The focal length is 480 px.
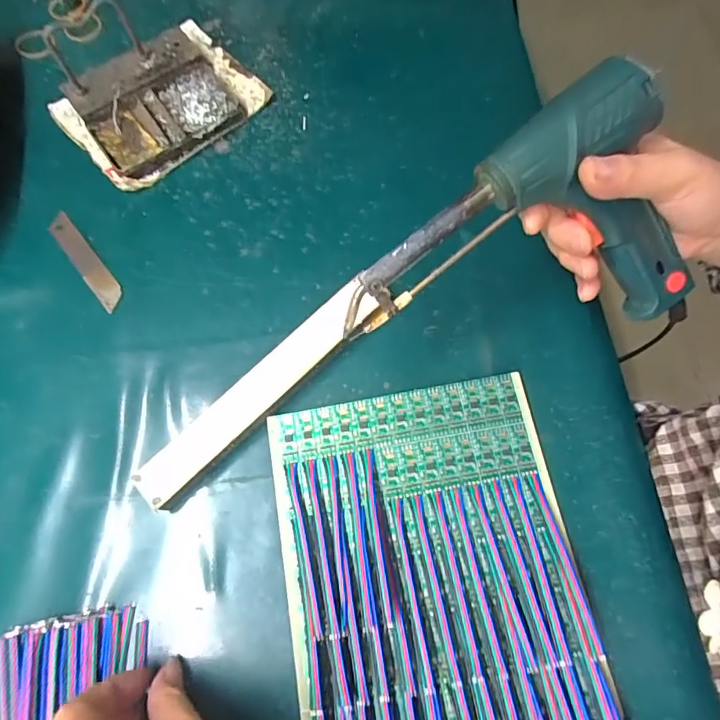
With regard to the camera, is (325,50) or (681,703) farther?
(325,50)

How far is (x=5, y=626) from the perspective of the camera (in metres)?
0.276

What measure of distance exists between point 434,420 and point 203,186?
0.258 meters

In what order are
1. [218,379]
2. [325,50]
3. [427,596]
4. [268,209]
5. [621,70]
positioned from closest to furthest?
[621,70]
[427,596]
[218,379]
[268,209]
[325,50]

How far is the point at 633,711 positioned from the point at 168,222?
432mm

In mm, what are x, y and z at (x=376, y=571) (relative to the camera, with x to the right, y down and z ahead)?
(9, 124, 278)

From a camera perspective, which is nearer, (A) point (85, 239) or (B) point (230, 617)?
(B) point (230, 617)

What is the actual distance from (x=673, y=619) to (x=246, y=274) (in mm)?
345

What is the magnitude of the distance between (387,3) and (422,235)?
310 millimetres

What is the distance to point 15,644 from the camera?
269 mm

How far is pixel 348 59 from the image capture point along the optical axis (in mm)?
419

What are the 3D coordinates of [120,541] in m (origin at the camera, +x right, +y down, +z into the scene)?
(-0.147, 0.112, 0.294)

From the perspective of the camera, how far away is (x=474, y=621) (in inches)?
10.55

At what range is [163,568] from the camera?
0.947ft

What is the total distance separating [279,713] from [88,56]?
1.796 ft

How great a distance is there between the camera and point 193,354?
335mm

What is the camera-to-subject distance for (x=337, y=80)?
41.2 centimetres

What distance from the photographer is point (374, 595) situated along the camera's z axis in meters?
0.273

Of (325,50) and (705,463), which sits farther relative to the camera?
(325,50)

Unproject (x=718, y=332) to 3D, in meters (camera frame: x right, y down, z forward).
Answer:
(0.565, -0.044, 0.753)

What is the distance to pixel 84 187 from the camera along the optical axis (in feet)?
1.236

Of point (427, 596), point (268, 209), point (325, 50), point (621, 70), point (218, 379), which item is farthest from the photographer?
point (325, 50)

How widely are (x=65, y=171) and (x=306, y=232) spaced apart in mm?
205
